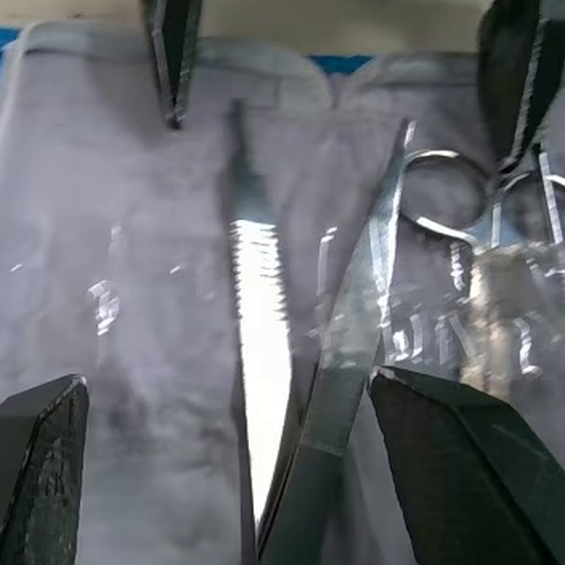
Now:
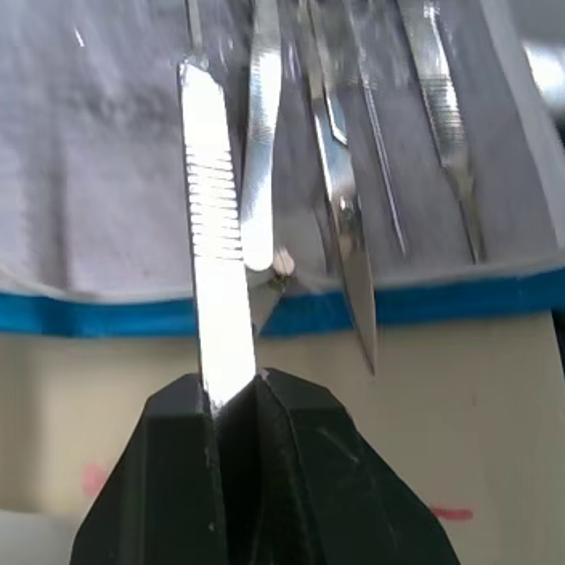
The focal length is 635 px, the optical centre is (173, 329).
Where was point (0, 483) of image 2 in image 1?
out of view
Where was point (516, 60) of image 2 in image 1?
out of view
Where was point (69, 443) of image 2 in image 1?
out of view
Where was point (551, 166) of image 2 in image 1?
out of view
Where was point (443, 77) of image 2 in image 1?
out of view
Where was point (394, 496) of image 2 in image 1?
on the gripper
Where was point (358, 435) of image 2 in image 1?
on the gripper
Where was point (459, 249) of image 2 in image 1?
out of view
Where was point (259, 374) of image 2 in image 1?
on the gripper
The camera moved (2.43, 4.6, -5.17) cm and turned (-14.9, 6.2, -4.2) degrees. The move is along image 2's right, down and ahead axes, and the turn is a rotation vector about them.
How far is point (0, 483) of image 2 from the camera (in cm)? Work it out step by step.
Same point in image 1: out of view, so can't triangulate
Depth by eye: about 14.3 cm
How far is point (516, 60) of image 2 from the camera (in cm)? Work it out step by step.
Same point in image 1: out of view, so can't triangulate
Depth by eye: about 18.6 cm
